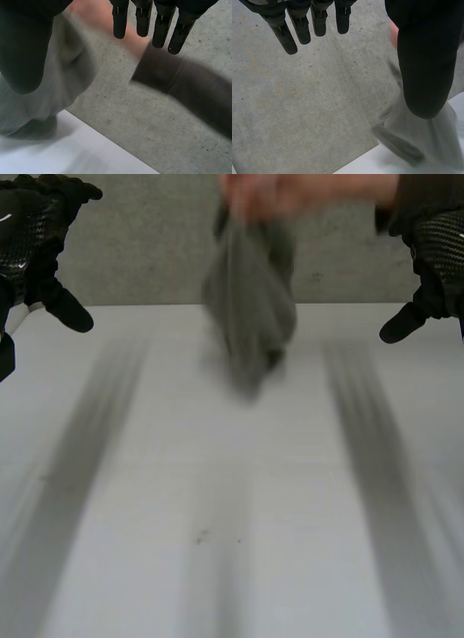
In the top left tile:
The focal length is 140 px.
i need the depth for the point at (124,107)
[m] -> About 0.677 meters.
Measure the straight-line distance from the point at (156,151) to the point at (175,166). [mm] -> About 104 millimeters.
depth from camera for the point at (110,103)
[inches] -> About 27.1 inches.
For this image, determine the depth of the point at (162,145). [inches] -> About 25.6 inches.
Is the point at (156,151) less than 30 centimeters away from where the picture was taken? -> Nope.
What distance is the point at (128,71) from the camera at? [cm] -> About 66.8 centimeters.
